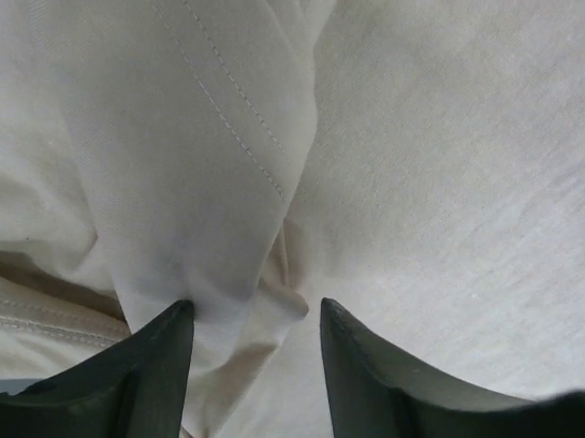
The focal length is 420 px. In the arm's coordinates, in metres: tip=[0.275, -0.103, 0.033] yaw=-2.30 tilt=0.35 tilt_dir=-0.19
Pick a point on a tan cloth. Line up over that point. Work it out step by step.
Tan cloth: at (225, 159)
Spot straight below the gripper: (255, 310)
Gap right in the picture ≈ -0.005 m
Gap up in the picture ≈ 0.058 m
Picture right, in the arm's axes = (cos(yaw), sin(yaw)) = (cos(-2.30), sin(-2.30)) = (-0.666, -0.746)
Picture up, in the arm's axes = (-sin(yaw), cos(yaw)) = (0.746, -0.666)
Move = gap right · picture right + gap up · picture up = -0.005 · (-0.666, -0.746) + 0.058 · (0.746, -0.666) = (0.047, -0.035) m
New position = tip + move = (0.275, -0.103) + (0.047, -0.035) = (0.322, -0.138) m
Distance to move = √(0.047² + (-0.035)²) = 0.059 m
Lined up already (within 0.02 m)? 0.059 ≥ 0.02, so no
